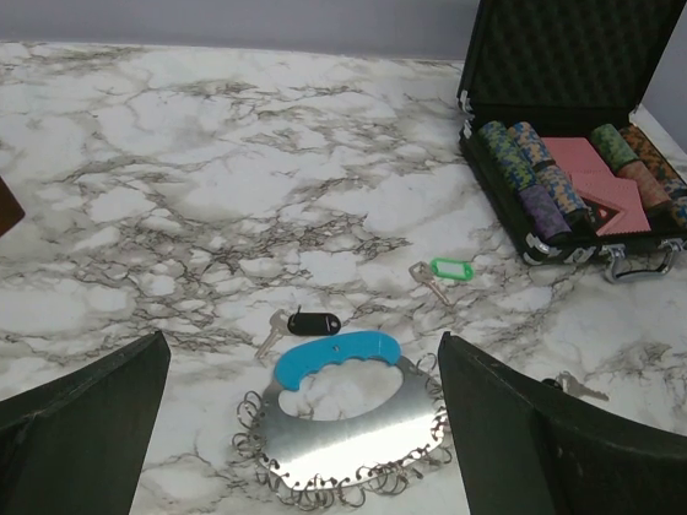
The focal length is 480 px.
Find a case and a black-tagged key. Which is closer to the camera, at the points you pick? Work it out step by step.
Case: at (562, 60), depth ≈ 61.9 cm
Black-tagged key: at (303, 324), depth ≈ 42.4 cm
Compare the depths: 42.4 < 61.9
Closer to the camera: black-tagged key
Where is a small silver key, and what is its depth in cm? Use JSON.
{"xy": [421, 272], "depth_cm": 49.3}
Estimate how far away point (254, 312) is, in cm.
42.5
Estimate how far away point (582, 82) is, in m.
0.65
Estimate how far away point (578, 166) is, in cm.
61.7
